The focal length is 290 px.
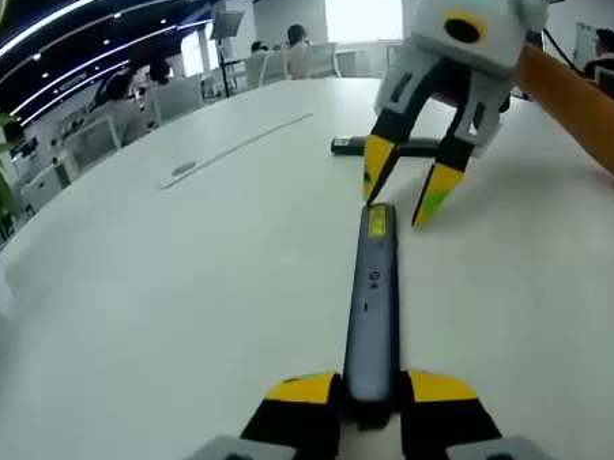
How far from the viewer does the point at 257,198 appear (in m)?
0.276

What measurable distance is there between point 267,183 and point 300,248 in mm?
120

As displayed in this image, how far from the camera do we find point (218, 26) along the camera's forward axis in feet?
8.965

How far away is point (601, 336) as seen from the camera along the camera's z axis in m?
0.089

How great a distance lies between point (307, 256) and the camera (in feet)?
0.645

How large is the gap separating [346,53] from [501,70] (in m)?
4.599

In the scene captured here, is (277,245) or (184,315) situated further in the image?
(277,245)

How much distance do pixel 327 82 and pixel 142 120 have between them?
201.8 cm

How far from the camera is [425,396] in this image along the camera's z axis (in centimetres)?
8.0

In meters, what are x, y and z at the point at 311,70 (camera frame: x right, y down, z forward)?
(-0.035, -1.973, 3.172)

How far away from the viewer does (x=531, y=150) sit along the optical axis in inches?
11.11

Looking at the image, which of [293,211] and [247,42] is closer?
[293,211]

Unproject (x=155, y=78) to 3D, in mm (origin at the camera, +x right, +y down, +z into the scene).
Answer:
(-1532, -1445, 2211)

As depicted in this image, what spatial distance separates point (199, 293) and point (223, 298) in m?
0.022

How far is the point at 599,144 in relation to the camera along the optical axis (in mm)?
182

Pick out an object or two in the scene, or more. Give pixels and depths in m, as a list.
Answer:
- white table (183, 300): 0.185 m
- black remote (349, 146): 0.313 m
- slim grey laser pointer (372, 305): 0.137 m

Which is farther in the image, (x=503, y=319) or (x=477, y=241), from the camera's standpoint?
(x=477, y=241)

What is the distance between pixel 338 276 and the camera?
17.5cm
